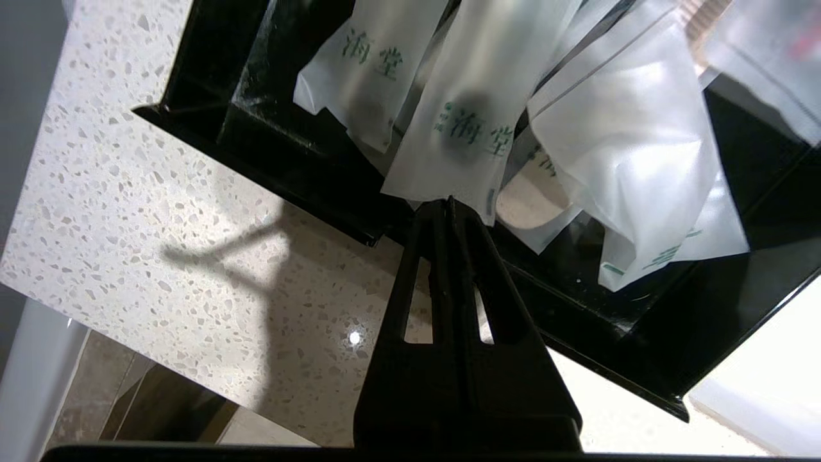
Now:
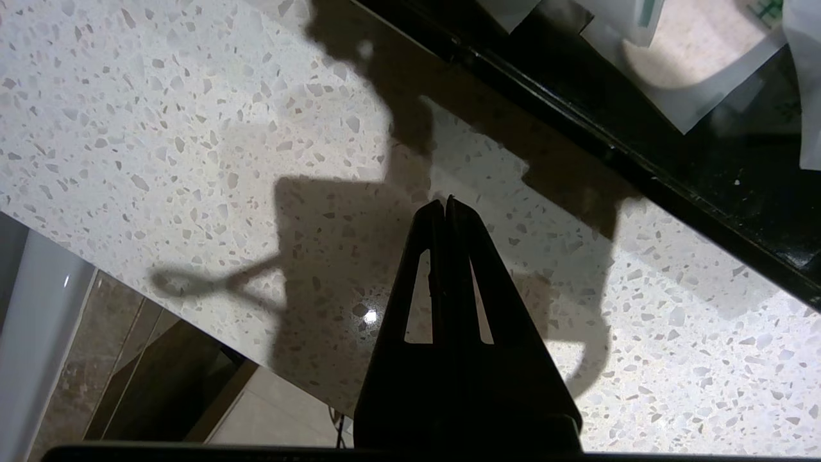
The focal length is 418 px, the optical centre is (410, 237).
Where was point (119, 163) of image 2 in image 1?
[149, 273]
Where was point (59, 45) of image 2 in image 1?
[106, 195]
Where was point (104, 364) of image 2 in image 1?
[100, 409]
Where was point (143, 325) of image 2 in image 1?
[137, 369]
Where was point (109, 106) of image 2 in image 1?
[142, 234]
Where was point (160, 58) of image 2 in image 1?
[181, 202]
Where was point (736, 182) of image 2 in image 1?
[578, 280]
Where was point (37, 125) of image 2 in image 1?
[86, 248]
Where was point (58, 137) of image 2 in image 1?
[102, 256]
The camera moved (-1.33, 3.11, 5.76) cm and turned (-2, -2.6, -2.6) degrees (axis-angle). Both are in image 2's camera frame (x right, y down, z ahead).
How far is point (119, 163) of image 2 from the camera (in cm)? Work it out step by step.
Match in image 1: (149, 273)
Lens distortion: small
Corrected for the turn = (149, 273) rotated by (2, 2.6, 2.6) degrees = (174, 246)
Parallax in y = 246 − 163 = 83 px
Pixels from centre = 246 − 237 = 9 px
Depth = (focal length × move down − pixels from centre × move ahead) / parallax = (418 × 3.11 − 9 × 5.76) / 83 = (1299.98 − 51.84) / 83 = 1248.14 / 83 = 15.0 cm
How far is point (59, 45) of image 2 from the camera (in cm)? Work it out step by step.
Match in image 1: (106, 195)
Lens distortion: small
Corrected for the turn = (106, 195) rotated by (2, 2.6, 2.6) degrees = (135, 169)
Parallax in y = 169 − 45 = 124 px
Pixels from centre = 169 − 237 = -68 px
Depth = (focal length × move down − pixels from centre × move ahead) / parallax = (418 × 3.11 − (-68) × 5.76) / 124 = (1299.98 − (-391.68)) / 124 = 1691.66 / 124 = 13.6 cm
